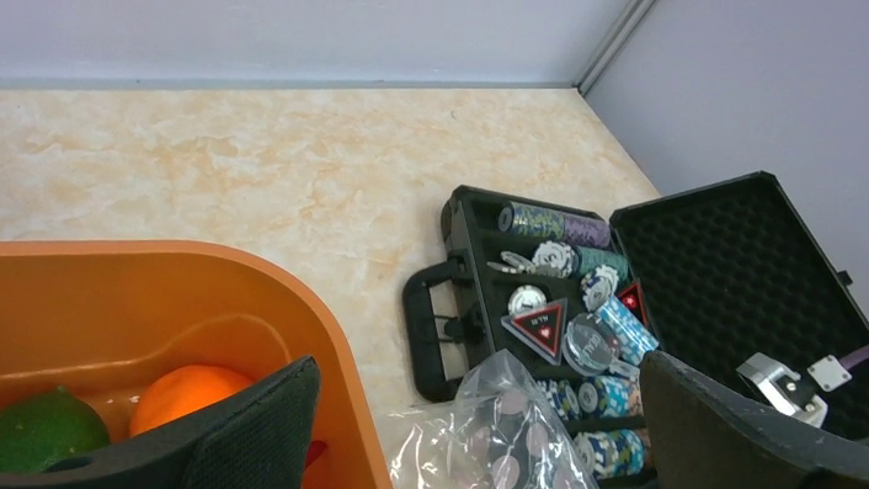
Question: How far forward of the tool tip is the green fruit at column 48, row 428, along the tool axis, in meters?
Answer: The axial distance from the jaws to the green fruit at column 48, row 428 is 0.040 m.

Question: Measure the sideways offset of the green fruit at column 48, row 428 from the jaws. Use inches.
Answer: Lining my fingers up with the green fruit at column 48, row 428 takes a sideways move of 8.7 in left.

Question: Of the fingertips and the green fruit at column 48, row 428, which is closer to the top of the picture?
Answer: The fingertips are closer to the top edge than the green fruit at column 48, row 428.

